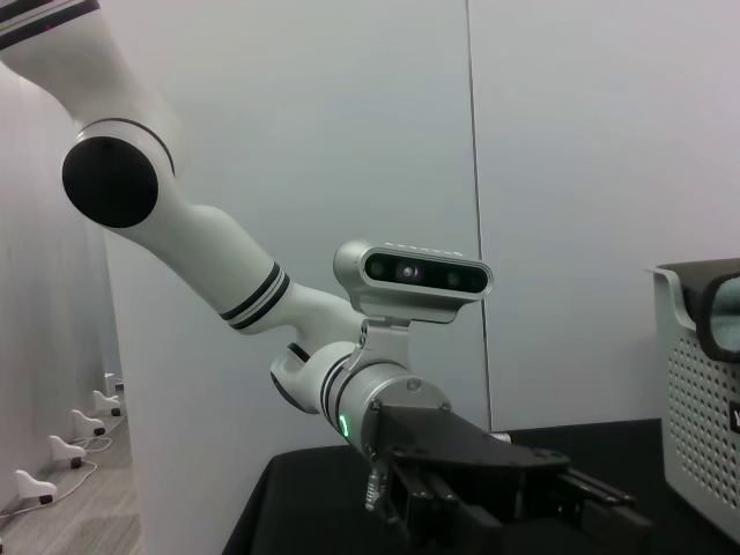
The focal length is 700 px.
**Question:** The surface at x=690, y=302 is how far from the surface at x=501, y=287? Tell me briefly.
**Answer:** The distance separating the surface at x=501, y=287 and the surface at x=690, y=302 is roughly 0.271 m.

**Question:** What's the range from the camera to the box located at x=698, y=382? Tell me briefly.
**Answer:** Looking through the camera, the box located at x=698, y=382 is about 0.552 m away.

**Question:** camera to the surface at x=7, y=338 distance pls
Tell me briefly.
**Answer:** The estimated depth of the surface at x=7, y=338 from the camera is 2.064 m.

